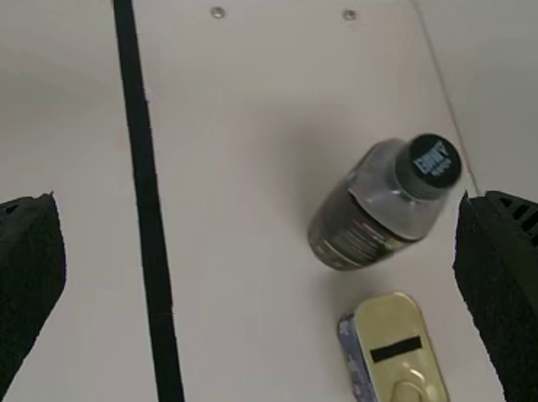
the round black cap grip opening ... 4.2cm
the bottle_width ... 6.4cm
